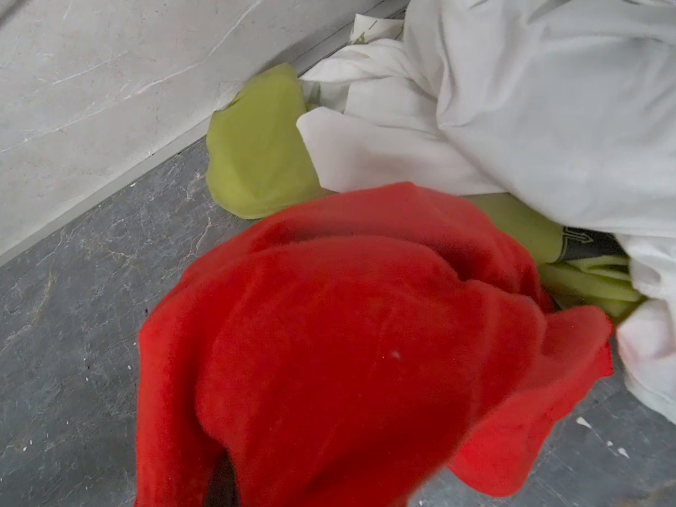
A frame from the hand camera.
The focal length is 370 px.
Prompt: Taking the spot at pixel 120,54 as the closer one, how much farther is the spot at pixel 81,380 in millimeters? A rough figure will do. Spell it out.
Response: Seventy-seven millimetres.

Prompt: Does the spot at pixel 669,224 appear closer to the camera than the spot at pixel 528,495 in this picture?
Response: Yes.

Prompt: Between the spot at pixel 90,356 and the spot at pixel 174,85, how far is it in millimeters? A rough figure will do. Spell it out.
Response: Three hundred thirty-three millimetres.

Prompt: quick q: the spot at pixel 90,356 under 670 millimetres from the cam?
Response: Yes.

Prompt: In this photo, does the spot at pixel 174,85 lie less than 800 millimetres from the point the shot was taken from?
Response: Yes.

Prompt: what's the real distance the spot at pixel 293,148 to the spot at pixel 669,224
[millimeters] A rough figure will do. Spell it out.
Response: Two hundred twenty-nine millimetres.

Prompt: Find the distance between the spot at pixel 293,148 and the camera. [millimeters] A rough figure will do. Spell it out.
Response: Three hundred fourteen millimetres.

